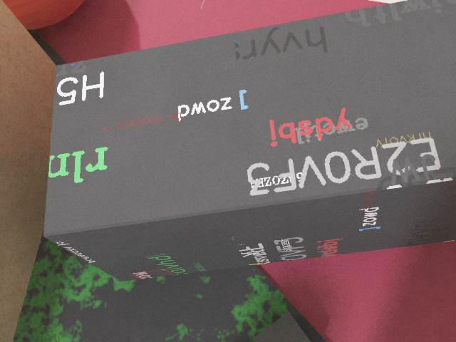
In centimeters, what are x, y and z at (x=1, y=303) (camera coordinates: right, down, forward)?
(-10.0, 5.9, 23.5)

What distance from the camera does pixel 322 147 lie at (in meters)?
0.173

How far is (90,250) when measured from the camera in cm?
19.8

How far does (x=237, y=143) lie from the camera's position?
0.179 metres

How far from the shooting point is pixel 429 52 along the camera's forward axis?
179mm

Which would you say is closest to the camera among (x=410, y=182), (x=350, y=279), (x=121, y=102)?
(x=410, y=182)

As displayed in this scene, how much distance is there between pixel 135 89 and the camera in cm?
19.7

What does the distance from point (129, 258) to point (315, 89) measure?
9.9cm

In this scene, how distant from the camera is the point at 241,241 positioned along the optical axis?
202 millimetres

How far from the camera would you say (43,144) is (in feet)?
0.853

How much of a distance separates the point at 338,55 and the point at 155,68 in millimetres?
67

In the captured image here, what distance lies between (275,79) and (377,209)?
0.188 feet

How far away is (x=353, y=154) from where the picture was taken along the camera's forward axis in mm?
170

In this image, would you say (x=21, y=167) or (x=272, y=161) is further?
(x=21, y=167)

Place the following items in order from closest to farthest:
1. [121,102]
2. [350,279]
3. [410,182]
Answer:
[410,182] < [121,102] < [350,279]

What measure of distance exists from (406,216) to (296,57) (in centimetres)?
7.0

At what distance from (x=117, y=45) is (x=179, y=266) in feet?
0.473

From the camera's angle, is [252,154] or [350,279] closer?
[252,154]

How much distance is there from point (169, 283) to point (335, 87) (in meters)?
0.118

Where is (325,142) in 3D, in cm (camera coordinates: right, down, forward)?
(3.2, -0.9, 17.3)

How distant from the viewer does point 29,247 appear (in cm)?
25.3

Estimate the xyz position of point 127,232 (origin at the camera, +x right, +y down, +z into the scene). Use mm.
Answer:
(-35, 21, 183)
